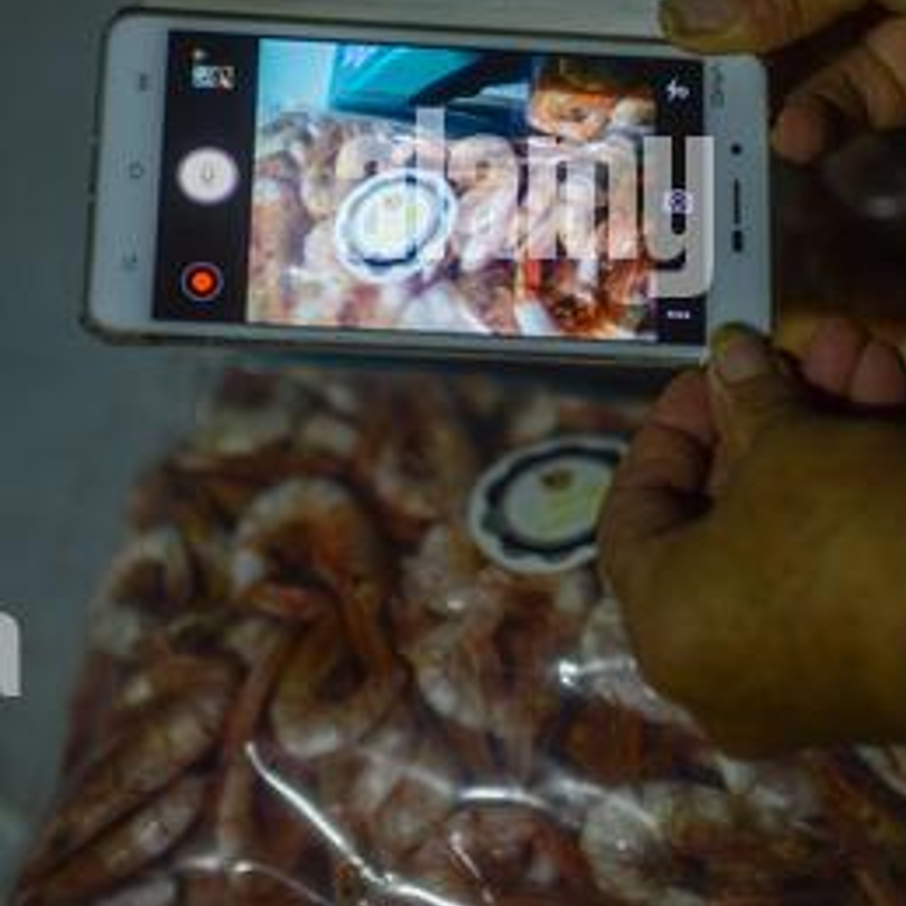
Depth to the smartphone at x=421, y=194, please. Give it in centimeters. Round it.
Answer: 55
How wide is the smartphone at x=421, y=194, for grasping purposes? Give it in centimeters. Round it.
Answer: 7
Longest visible extent of the smartphone at x=421, y=194? Give it in centimeters. Round it.
Answer: 15
